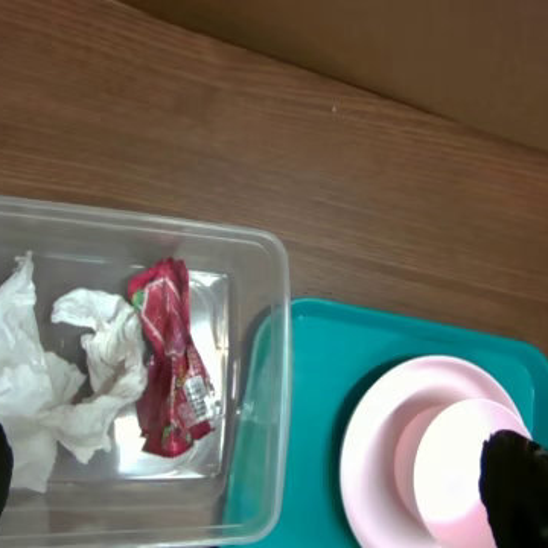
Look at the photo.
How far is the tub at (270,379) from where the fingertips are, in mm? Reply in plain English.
About 218mm straight-line.
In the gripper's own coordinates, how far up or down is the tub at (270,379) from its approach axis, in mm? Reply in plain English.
The gripper should go 123mm down.
